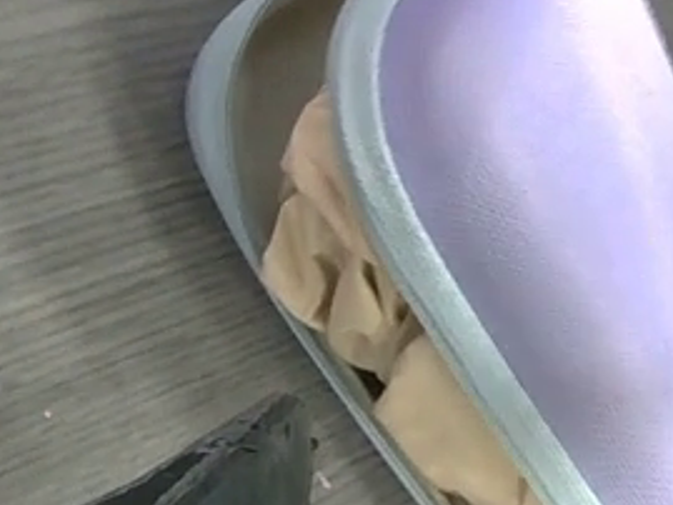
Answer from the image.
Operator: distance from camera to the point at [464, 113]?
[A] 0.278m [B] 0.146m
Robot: B
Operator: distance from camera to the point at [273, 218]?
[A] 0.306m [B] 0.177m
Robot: B
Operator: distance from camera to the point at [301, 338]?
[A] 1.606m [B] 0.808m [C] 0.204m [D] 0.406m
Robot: C
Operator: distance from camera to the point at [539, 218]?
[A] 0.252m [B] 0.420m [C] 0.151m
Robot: C
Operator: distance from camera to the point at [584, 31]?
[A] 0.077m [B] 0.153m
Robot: B
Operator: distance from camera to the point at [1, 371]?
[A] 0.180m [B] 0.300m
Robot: A
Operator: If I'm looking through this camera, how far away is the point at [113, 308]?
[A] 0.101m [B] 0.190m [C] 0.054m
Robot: B
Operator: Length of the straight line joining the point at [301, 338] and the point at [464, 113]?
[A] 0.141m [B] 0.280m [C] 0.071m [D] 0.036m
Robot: C
